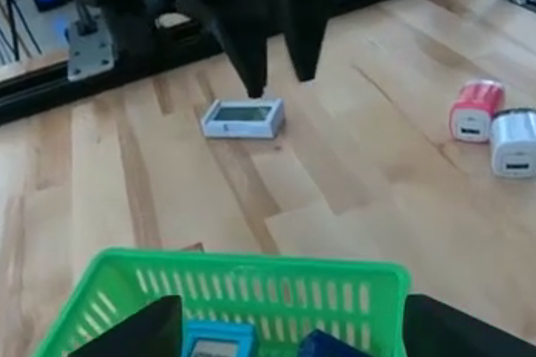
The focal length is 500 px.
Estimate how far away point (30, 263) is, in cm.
34.5
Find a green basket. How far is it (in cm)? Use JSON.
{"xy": [294, 295], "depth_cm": 22.5}
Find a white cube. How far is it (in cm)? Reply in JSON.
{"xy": [516, 122], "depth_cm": 30.2}
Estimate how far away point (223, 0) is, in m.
0.309
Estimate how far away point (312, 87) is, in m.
0.442
